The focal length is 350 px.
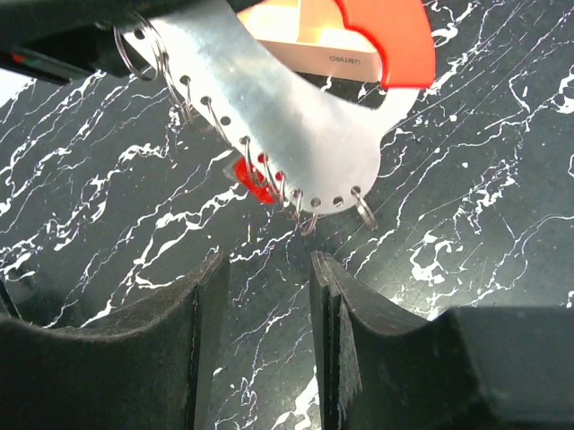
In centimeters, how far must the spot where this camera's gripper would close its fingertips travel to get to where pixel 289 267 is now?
16.8

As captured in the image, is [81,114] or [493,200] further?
[81,114]

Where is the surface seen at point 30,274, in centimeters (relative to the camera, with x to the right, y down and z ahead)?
(-28.9, 6.3, 39.1)

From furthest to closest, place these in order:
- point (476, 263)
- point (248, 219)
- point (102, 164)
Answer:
point (102, 164) > point (248, 219) > point (476, 263)

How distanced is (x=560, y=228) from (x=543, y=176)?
0.150 ft

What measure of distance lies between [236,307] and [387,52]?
249 millimetres

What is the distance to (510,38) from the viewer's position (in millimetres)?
333

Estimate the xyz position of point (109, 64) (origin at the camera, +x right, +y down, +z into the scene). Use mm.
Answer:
(-70, -60, 137)

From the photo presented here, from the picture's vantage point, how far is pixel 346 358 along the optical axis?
0.078 meters

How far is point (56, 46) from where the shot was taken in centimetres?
11.7

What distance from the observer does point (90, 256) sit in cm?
37.6

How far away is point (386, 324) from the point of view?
0.230ft

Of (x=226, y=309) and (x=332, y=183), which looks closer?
(x=332, y=183)

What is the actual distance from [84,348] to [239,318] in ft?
0.911

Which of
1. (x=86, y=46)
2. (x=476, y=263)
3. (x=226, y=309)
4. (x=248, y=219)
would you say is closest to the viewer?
(x=86, y=46)

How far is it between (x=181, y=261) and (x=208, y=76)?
252 millimetres

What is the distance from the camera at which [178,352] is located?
0.080 m

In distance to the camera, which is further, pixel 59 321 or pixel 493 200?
pixel 59 321

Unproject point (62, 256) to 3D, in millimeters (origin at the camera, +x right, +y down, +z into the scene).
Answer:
(-249, 42, 387)

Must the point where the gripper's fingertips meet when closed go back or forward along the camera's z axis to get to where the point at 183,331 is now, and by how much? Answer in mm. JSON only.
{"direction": "back", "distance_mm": 64}

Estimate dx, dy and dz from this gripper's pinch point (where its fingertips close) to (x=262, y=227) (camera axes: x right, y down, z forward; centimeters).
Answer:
(-1.6, -0.8, 18.6)

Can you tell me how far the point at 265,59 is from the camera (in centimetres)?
12.5

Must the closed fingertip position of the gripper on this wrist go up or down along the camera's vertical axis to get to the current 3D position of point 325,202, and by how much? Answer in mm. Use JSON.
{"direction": "up", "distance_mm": 23}

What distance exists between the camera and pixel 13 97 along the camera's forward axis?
1.666ft

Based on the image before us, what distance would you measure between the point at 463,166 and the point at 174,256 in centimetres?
28.1

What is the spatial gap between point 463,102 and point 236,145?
10.81 inches

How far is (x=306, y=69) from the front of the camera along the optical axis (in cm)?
37.6
